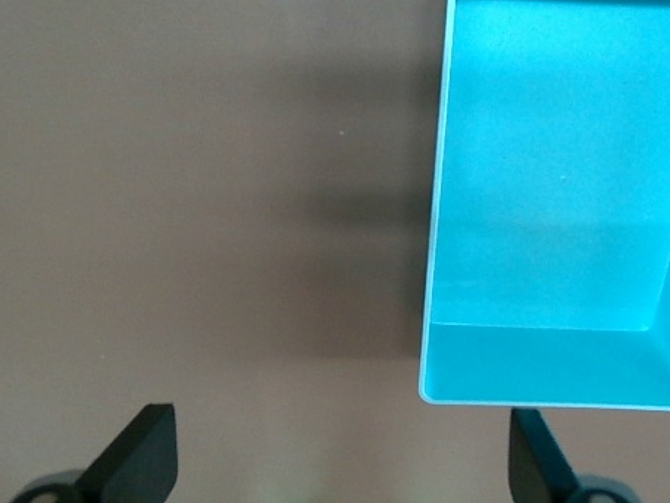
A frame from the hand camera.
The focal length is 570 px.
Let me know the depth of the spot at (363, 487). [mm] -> 642
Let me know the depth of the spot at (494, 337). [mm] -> 522
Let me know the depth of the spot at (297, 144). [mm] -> 475
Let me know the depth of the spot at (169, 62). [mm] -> 454
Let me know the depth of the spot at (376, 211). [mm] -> 495
